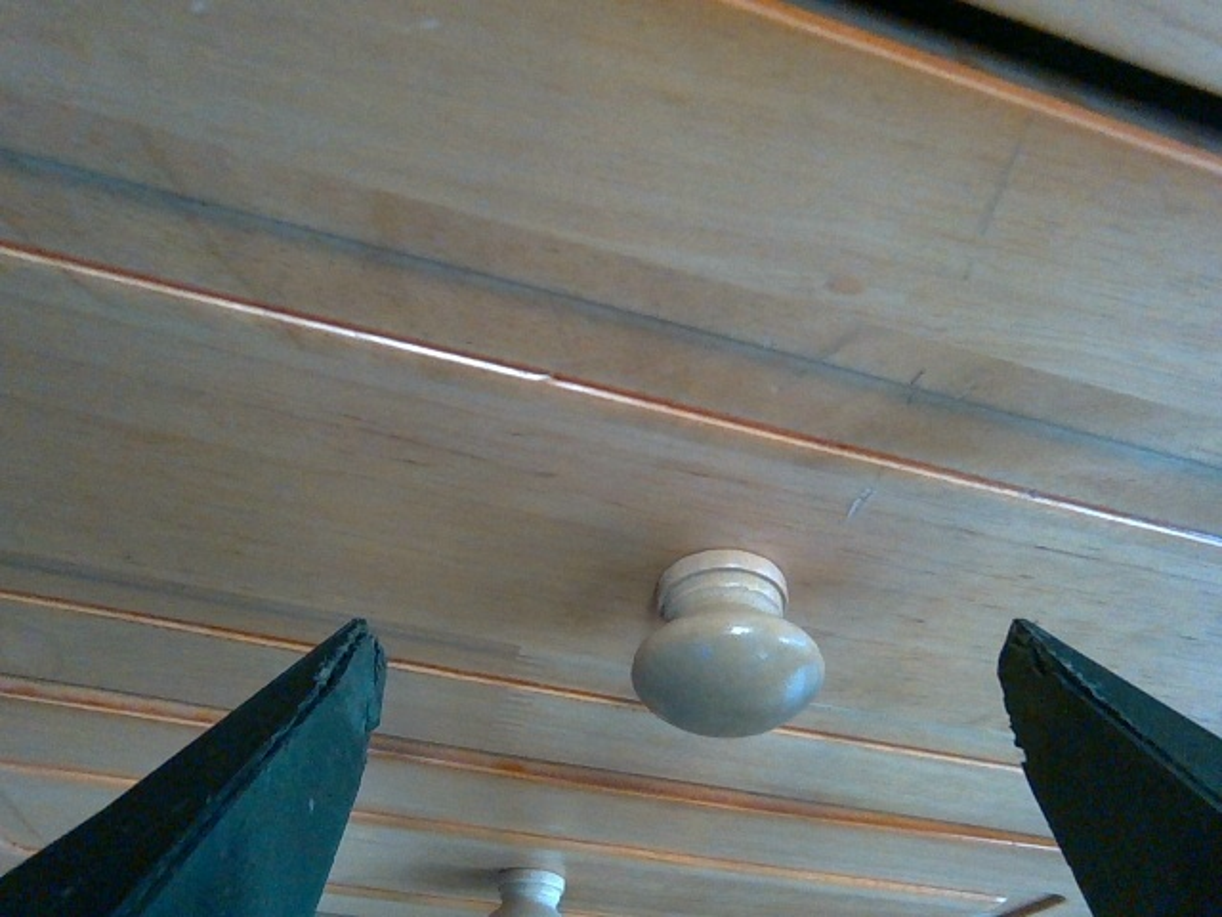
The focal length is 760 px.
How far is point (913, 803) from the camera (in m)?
0.168
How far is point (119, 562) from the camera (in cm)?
11.3
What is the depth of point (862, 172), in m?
0.067
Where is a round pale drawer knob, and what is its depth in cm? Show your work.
Location: (728, 669)
Edges: (676, 564), (758, 733)
Size in the image = √((758 - 676)² + (733 - 564)²) = 188 px
Physical size ≈ 2.5 cm
Depth = focal length · physical size / size in the image = 760 · 2.5 / 188 = 10.1 cm
